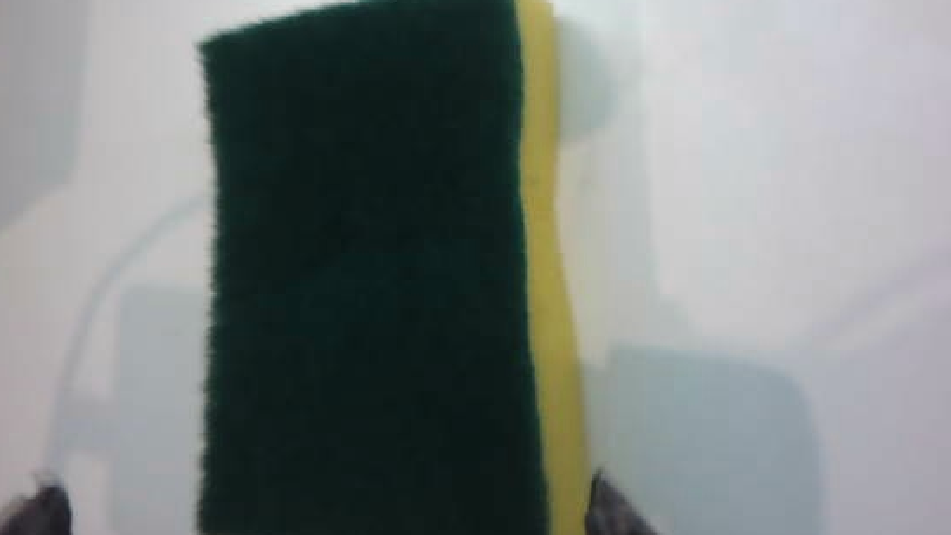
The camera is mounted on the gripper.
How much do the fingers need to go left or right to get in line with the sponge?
Right: 0.3 cm.
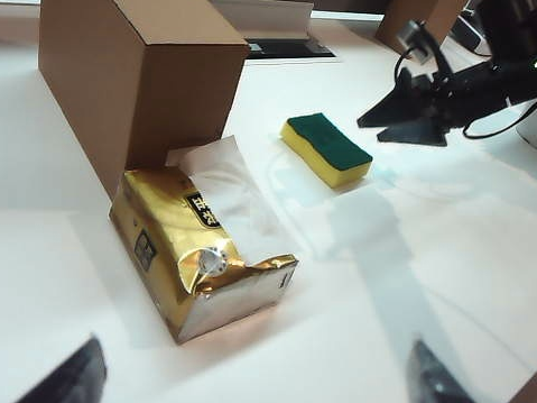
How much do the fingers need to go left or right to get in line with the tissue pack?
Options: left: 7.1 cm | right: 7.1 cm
left: 7.1 cm
